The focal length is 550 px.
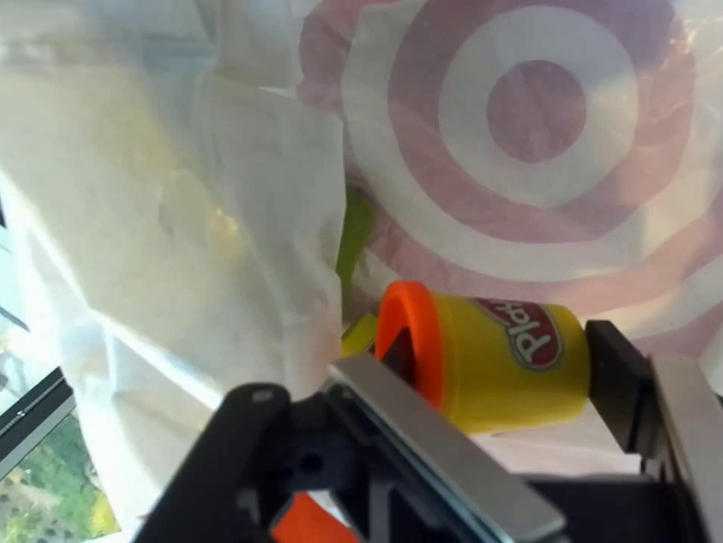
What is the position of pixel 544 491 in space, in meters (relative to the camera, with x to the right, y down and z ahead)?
(0.031, 0.037, 0.092)

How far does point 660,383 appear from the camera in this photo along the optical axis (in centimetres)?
12.0

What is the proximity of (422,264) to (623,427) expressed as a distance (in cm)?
16.0

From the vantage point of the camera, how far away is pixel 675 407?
10.9 cm

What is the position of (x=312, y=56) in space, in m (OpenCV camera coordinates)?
(-0.021, -0.095, 0.248)

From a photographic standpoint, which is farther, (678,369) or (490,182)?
(490,182)

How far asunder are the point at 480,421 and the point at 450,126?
15.1cm

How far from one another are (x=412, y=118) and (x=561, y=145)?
0.07 m

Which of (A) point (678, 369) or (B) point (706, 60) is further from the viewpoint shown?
(B) point (706, 60)

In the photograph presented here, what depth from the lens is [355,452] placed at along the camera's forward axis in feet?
0.36

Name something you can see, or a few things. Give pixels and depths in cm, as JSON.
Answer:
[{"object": "label", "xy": [529, 331], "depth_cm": 15.3}, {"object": "yellow can", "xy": [492, 369], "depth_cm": 14.6}]

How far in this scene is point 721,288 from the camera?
0.836ft

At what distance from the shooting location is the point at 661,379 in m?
0.12

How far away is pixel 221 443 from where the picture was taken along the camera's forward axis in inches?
3.84

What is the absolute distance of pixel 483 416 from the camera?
14.8cm

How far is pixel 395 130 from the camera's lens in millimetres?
259

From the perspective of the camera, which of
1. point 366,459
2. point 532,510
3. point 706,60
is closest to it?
point 532,510

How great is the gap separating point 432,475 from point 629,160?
0.681ft
